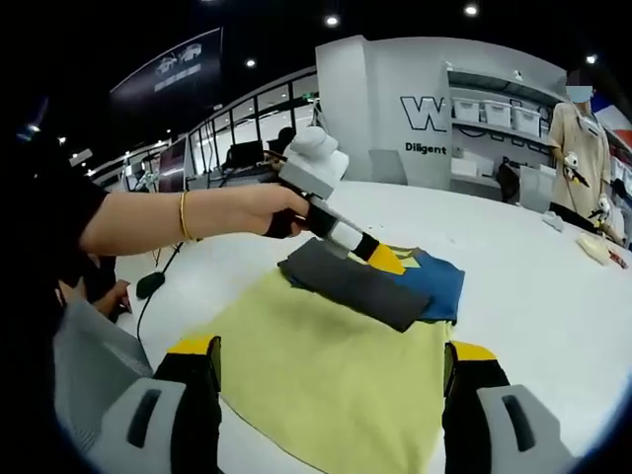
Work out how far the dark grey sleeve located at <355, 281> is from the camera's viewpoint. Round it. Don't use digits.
thirty-six centimetres

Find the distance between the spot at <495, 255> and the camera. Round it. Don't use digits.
thirty-eight centimetres

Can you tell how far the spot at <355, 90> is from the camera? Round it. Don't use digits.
two hundred one centimetres

